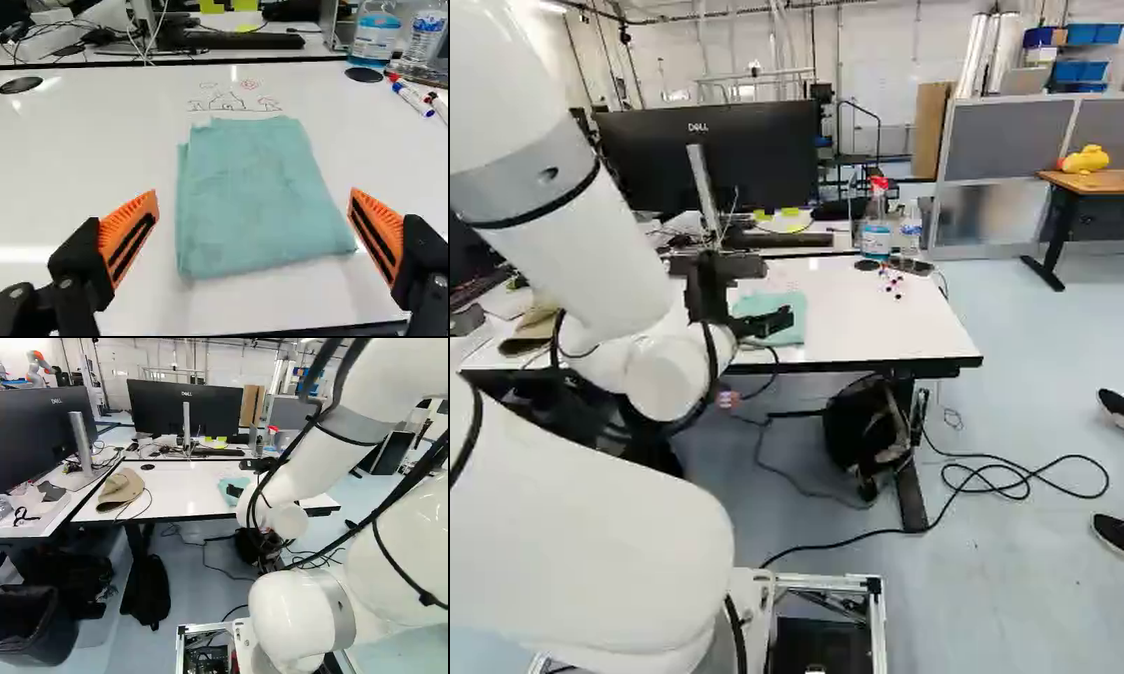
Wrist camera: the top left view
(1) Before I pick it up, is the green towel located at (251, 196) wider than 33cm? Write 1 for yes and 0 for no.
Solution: 0
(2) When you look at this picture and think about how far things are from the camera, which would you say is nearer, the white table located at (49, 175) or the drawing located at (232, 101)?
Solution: the white table
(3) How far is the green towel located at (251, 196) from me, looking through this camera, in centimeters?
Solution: 29.8cm
